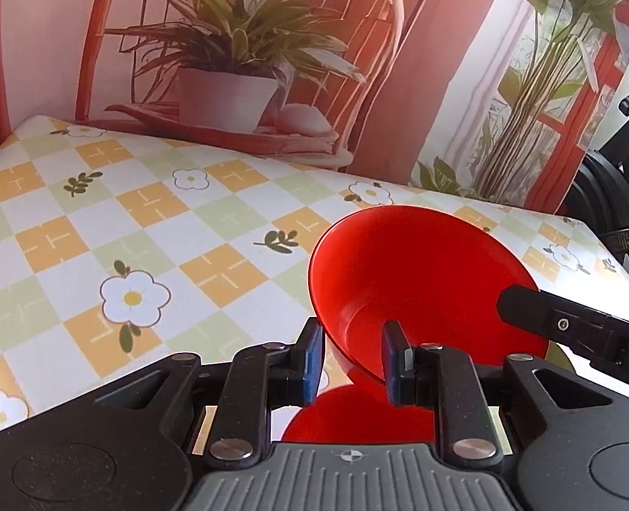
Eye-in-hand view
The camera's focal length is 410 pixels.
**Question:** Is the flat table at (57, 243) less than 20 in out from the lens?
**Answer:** Yes

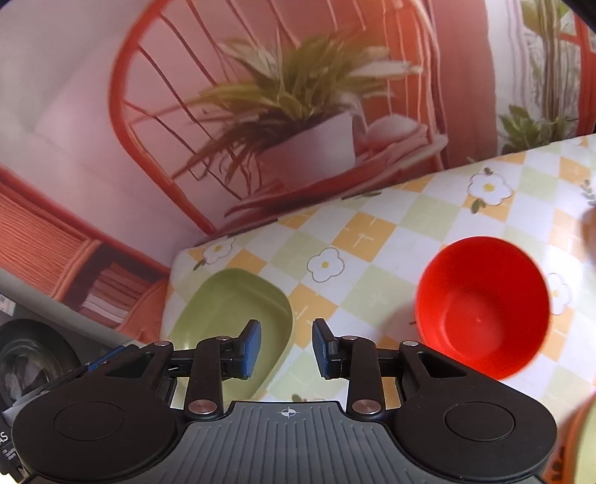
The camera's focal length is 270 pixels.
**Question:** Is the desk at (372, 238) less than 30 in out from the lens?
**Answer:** Yes

